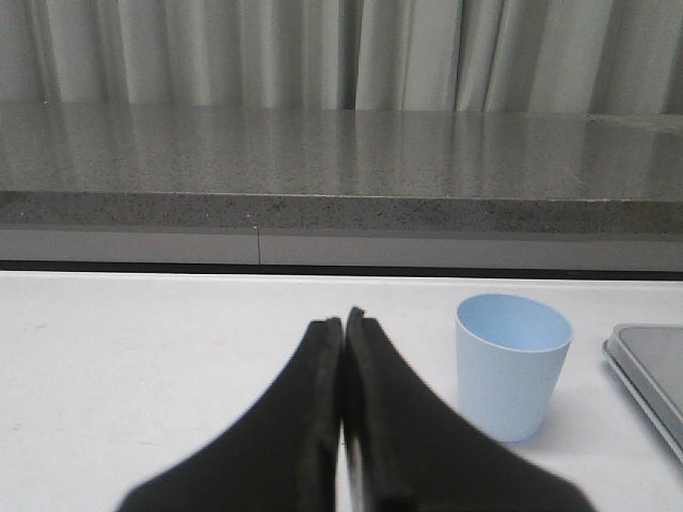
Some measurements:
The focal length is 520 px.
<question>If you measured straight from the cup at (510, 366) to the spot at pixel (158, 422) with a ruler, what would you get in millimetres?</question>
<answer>246</answer>
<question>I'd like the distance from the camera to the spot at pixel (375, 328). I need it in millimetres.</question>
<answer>114</answer>
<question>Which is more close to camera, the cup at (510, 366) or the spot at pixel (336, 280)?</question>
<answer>cup at (510, 366)</answer>
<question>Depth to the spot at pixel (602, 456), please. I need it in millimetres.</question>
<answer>354</answer>
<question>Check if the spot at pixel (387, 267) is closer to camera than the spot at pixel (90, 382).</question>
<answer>no</answer>
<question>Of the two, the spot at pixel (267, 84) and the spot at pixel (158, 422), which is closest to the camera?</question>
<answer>spot at pixel (158, 422)</answer>
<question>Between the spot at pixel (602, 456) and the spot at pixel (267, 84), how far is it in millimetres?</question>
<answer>950</answer>
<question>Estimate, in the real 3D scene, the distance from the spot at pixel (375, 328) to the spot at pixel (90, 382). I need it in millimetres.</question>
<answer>376</answer>
